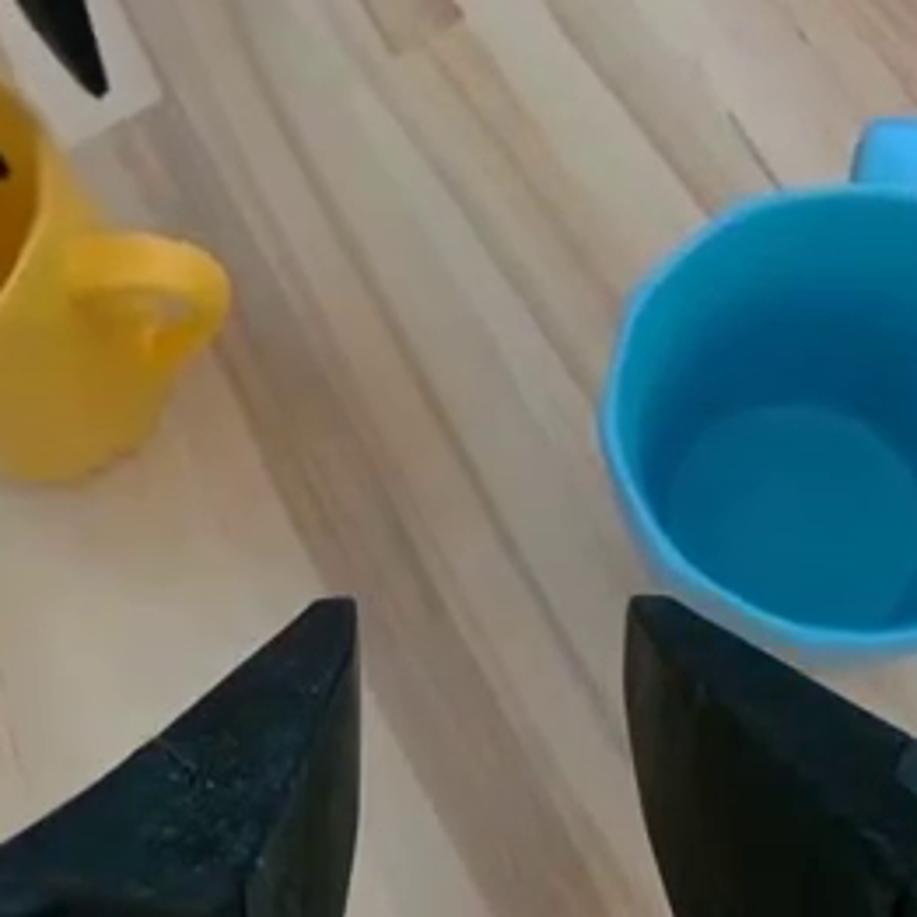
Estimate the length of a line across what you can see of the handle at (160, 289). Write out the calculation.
True span: about 3.8 cm
Edges: (91, 235), (215, 332)
Span in the image = sqrt((215 - 91)^2 + (332 - 235)^2) = 157 px
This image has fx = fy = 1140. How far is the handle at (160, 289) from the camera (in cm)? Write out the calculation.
Depth = focal length * true span / span in the image = 1140 * 3.8 / 157 = 27.6 cm
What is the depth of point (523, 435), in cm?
31.3
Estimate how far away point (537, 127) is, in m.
0.34
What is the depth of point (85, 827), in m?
0.06
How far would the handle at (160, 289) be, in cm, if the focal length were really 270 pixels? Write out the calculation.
Depth = focal length * true span / span in the image = 270 * 3.8 / 157 = 6.5 cm
